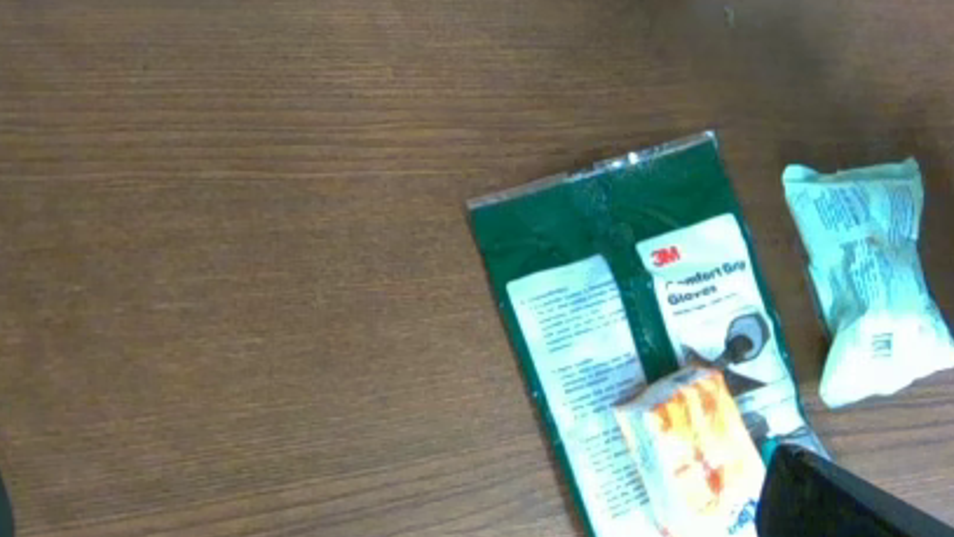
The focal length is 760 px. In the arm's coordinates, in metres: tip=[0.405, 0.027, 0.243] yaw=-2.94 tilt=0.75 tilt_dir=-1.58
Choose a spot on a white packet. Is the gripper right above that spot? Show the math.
White packet: pixel (859, 205)
Spot straight below the gripper: (274, 454)
Gap right in the image ~ 0.285 m
Gap up in the image ~ 0.122 m
Image right, in the arm's axes = (cos(yaw), sin(yaw)) = (cos(-2.94), sin(-2.94)) = (-0.980, -0.200)
Image up, in the arm's axes = (-sin(yaw), cos(yaw)) = (0.200, -0.980)
Move = gap right * image right + gap up * image up = 0.285 * (-0.980, -0.200) + 0.122 * (0.200, -0.980) = (-0.255, -0.177) m
Goal = tip + move = (0.405, 0.027) + (-0.255, -0.177) = (0.150, -0.150) m
Distance to move = sqrt((-0.255)**2 + (-0.177)**2) = 0.310 m
Lined up (within 0.02 m)? 0.310 >= 0.02, so no
